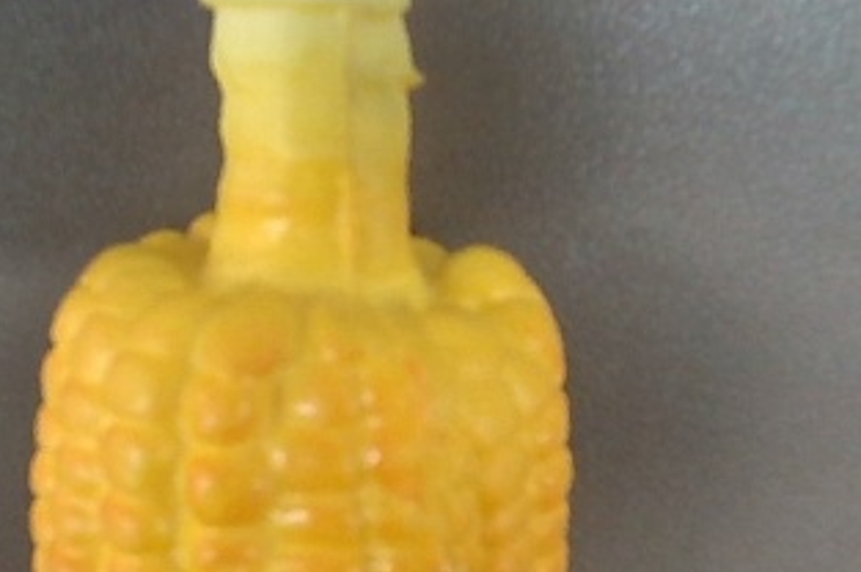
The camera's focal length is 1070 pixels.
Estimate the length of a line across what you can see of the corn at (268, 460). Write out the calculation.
Actual span: about 5.2 cm
Edge pixels: (34, 460), (568, 460)
Apparent span = 568 - 34 = 534 px
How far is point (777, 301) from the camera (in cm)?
12.3
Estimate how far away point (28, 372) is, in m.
0.13
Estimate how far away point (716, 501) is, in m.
0.13
